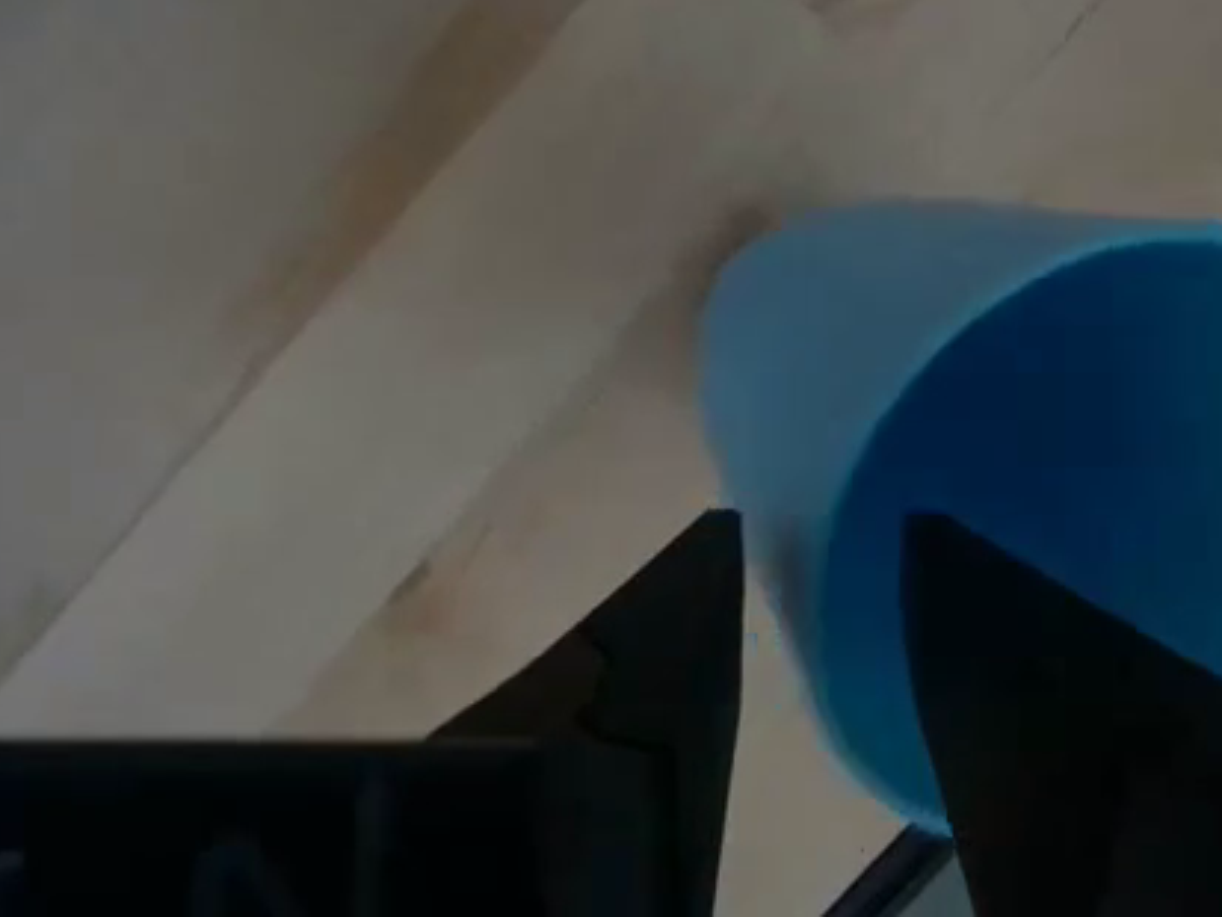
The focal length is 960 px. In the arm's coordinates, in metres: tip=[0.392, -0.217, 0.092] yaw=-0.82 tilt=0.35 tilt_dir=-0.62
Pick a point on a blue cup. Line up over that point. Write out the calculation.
Blue cup: at (1084, 383)
Spot straight below the gripper: (637, 365)
Offset right in the picture ≈ 0.063 m
Offset up in the picture ≈ 0.006 m
Picture right, in the arm's axes = (cos(yaw), sin(yaw)) = (cos(-0.82), sin(-0.82)) = (0.682, -0.731)
Picture up, in the arm's axes = (-sin(yaw), cos(yaw)) = (0.731, 0.682)
Move = offset right × picture right + offset up × picture up = 0.063 × (0.682, -0.731) + 0.006 × (0.731, 0.682) = (0.047, -0.042) m
Target = tip + move = (0.392, -0.217) + (0.047, -0.042) = (0.439, -0.259) m
Distance to move = √(0.047² + (-0.042)²) = 0.063 m
Already lined up (within 0.02 m)? 0.063 ≥ 0.02, so no
